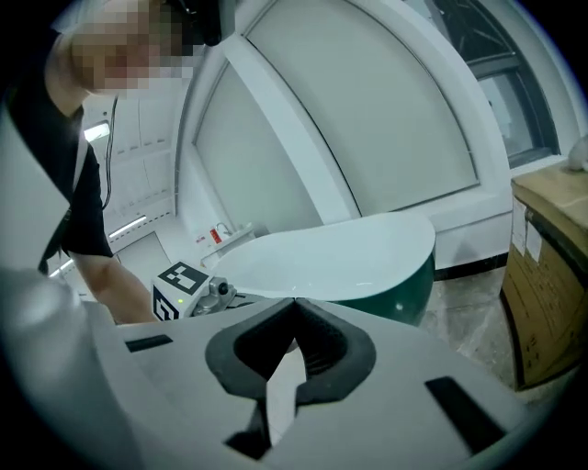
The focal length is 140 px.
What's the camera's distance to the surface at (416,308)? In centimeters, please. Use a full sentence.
The surface at (416,308) is at a depth of 39.8 cm.
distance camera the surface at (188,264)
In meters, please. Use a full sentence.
Along the camera's viewing axis, the surface at (188,264) is 0.183 m out.
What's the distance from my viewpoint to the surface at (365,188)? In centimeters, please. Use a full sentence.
From the viewpoint of this photo, the surface at (365,188) is 84.2 cm away.
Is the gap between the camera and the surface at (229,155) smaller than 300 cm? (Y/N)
Y.
